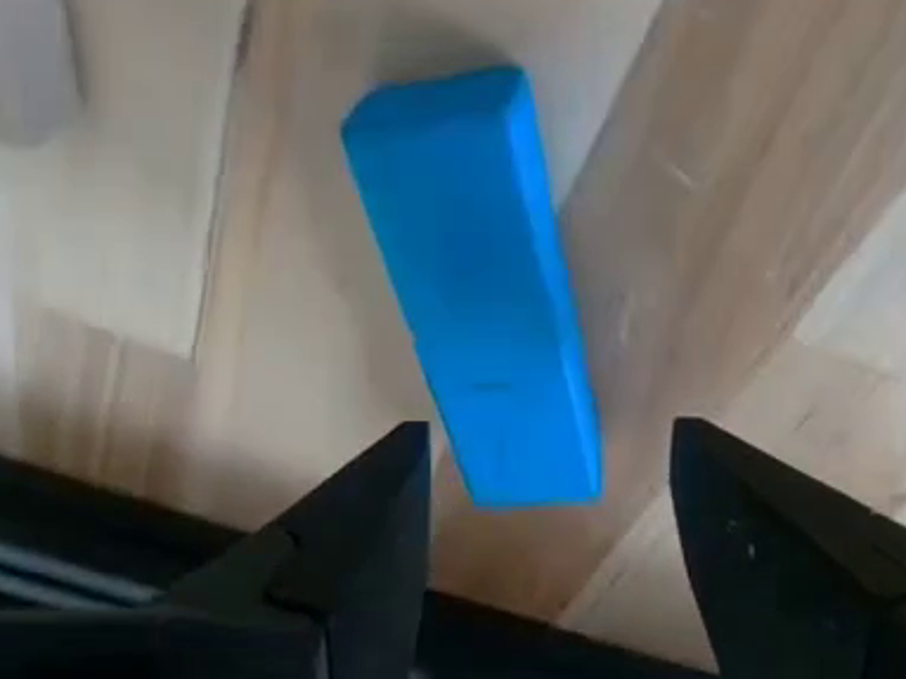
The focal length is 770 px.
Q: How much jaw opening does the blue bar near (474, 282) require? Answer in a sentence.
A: A gripper closing on the blue bar near (474, 282) needs an opening of about 2.6 cm.
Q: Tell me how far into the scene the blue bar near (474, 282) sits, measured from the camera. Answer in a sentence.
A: In camera coordinates, the blue bar near (474, 282) has a depth of 11.4 cm.
